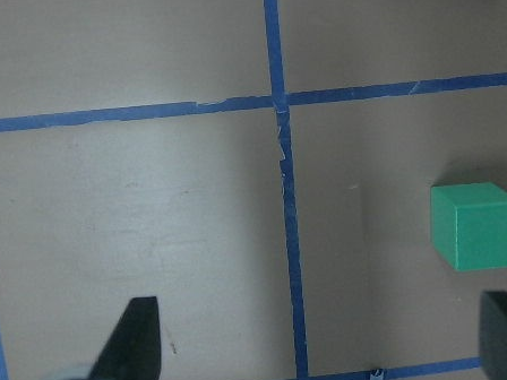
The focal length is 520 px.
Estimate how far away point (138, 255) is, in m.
0.407
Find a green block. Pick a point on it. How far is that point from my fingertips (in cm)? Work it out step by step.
Where the fingertips would meet: at (315, 305), depth ≈ 16.0 cm
Green block: at (477, 225), depth ≈ 36.7 cm
Ahead = object depth - fingertip depth = 36.7 - 16.0 = 20.7 cm
Right of the fingertips ≈ 12.9 cm
Down from the fingertips ≈ 1.8 cm
Straight-line distance = √(ahead² + right² + down²) = √(20.7² + 12.9² + 1.8²) = 24.5 cm
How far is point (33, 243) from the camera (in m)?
0.400
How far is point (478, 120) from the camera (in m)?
0.408
